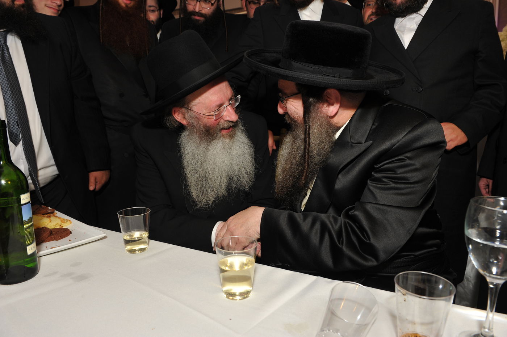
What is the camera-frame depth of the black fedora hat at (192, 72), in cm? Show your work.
Opposite edges: (142, 113), (242, 53)
Actual span parallel to the image plane ≈ 31.5 cm
Apparent span = sqrt((242 - 142)^2 + (113 - 53)^2) = 117 px
Focal length ≈ 340 px
Depth = focal length * actual span / apparent span = 340 * 31.5 / 117 = 91.5 cm
